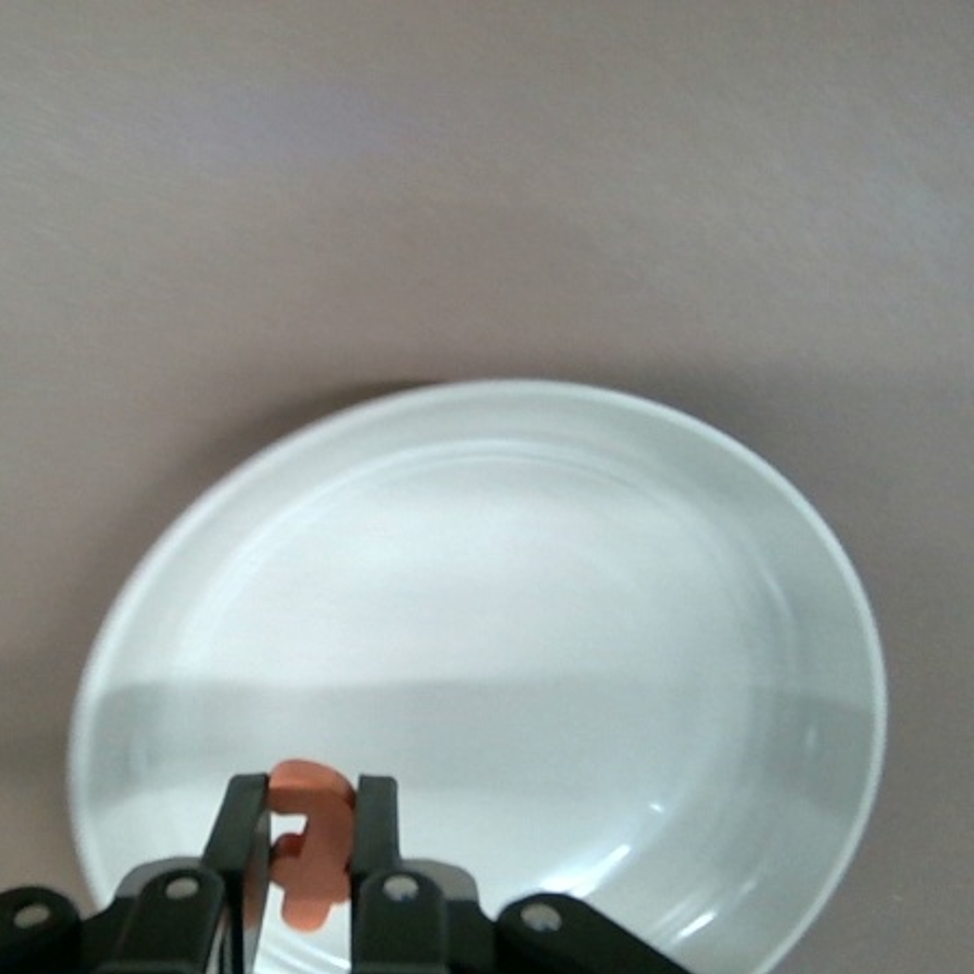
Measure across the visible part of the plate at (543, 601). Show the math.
True size: about 18.7 cm
Opposite edges: (113, 609), (883, 723)
Apparent size = sqrt((883 - 113)^2 + (723 - 609)^2) = 778 px
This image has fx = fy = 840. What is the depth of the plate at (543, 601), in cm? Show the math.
Depth = focal length * true size / apparent size = 840 * 18.7 / 778 = 20.2 cm
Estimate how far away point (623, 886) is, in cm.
23.6
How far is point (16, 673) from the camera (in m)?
0.21
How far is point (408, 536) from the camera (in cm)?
20.4
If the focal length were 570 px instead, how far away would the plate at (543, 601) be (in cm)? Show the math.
Depth = focal length * true size / apparent size = 570 * 18.7 / 778 = 13.7 cm
